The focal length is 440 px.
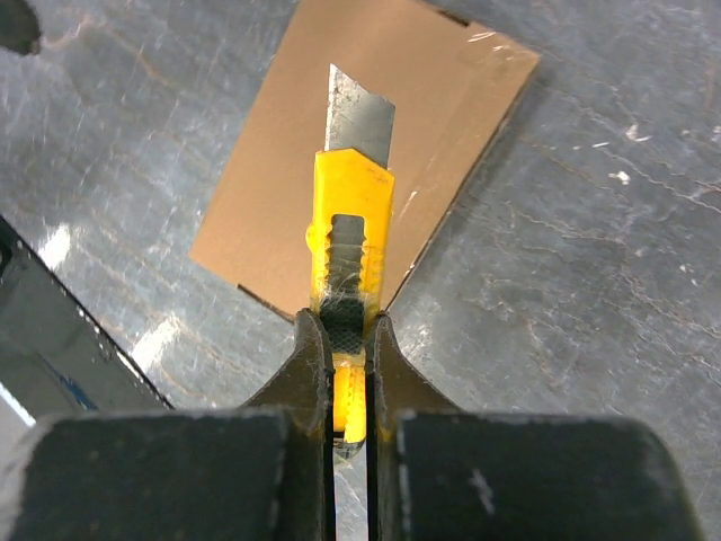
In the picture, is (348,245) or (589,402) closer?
(348,245)

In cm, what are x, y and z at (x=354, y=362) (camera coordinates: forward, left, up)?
(14.3, 0.1, -3.0)

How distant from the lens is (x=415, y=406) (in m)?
0.08

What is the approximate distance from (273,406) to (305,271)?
0.20m

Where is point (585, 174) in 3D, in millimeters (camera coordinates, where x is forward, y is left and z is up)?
(258, -134, 57)

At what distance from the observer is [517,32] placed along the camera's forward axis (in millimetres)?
252

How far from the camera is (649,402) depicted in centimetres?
27.4

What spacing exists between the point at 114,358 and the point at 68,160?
160 millimetres

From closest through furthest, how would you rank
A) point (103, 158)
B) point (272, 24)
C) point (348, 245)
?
1. point (348, 245)
2. point (272, 24)
3. point (103, 158)

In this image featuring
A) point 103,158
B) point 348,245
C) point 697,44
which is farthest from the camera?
point 103,158

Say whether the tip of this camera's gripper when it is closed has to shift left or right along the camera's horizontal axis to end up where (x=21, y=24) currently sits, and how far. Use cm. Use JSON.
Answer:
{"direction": "left", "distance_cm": 9.3}

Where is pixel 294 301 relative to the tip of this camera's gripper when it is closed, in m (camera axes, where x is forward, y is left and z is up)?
(0.126, 0.038, -0.001)

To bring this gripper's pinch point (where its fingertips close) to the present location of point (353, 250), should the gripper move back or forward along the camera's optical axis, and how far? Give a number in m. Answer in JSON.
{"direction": "back", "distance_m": 0.020}

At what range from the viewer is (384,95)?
242 millimetres

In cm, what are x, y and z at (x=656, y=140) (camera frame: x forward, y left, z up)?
(24.7, -16.9, 7.4)

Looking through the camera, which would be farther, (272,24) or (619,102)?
(272,24)

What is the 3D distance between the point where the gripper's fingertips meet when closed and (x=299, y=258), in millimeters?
128

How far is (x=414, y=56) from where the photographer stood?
0.771 feet

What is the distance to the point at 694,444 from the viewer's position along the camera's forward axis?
0.108ft

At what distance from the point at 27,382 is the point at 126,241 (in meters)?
0.17

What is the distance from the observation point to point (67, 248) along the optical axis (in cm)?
34.9

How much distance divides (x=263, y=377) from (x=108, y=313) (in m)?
0.14

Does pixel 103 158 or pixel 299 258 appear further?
pixel 103 158

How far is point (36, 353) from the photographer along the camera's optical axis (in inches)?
14.63

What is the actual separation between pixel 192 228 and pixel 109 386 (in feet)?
0.52

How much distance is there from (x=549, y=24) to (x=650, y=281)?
161mm

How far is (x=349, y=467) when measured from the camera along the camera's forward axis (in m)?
0.33
